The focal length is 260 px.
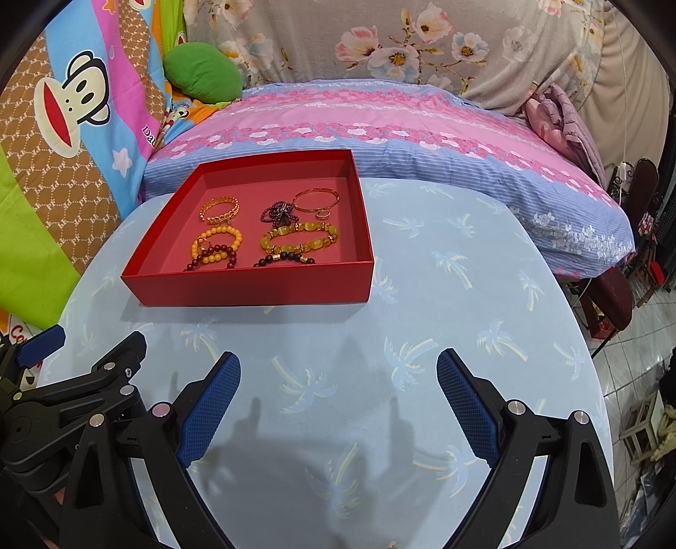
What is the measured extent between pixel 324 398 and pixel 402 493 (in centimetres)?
9.1

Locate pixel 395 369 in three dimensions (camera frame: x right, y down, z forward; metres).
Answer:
(0.043, 0.065, 0.190)

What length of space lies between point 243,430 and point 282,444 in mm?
31

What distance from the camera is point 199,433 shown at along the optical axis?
0.063 metres

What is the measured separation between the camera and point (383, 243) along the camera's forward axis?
0.280 m

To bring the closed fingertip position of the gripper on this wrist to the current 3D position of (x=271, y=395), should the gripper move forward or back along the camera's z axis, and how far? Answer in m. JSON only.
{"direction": "forward", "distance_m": 0.047}

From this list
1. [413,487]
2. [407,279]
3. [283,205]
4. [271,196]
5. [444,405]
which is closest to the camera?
[413,487]

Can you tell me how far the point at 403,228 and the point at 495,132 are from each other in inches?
24.97

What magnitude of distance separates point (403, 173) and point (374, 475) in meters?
0.417

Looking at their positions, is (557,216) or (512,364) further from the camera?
(557,216)

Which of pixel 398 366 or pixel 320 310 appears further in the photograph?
pixel 320 310

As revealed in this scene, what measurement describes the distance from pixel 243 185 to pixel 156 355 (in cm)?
28.4

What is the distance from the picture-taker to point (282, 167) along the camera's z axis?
359mm

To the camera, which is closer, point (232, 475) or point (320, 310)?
point (232, 475)

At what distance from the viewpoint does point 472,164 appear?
388mm

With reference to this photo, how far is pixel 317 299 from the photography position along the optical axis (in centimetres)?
22.3

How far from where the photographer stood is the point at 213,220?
1.007ft

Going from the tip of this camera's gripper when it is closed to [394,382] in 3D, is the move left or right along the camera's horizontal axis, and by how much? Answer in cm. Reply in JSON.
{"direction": "right", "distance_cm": 4.0}

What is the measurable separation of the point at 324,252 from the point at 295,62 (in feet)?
3.471

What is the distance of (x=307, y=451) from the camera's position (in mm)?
151

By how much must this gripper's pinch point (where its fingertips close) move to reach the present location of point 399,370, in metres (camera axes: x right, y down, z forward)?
(0.045, 0.029, 0.060)

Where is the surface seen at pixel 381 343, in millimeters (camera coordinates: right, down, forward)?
(34, 48, 204)

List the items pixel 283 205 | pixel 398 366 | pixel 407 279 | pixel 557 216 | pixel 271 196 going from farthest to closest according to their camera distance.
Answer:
pixel 557 216
pixel 271 196
pixel 283 205
pixel 407 279
pixel 398 366

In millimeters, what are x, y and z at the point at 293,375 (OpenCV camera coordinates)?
(-34, 69, 187)

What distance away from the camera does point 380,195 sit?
1.131 ft

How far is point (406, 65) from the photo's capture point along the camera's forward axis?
785mm

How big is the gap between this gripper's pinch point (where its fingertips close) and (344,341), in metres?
0.077
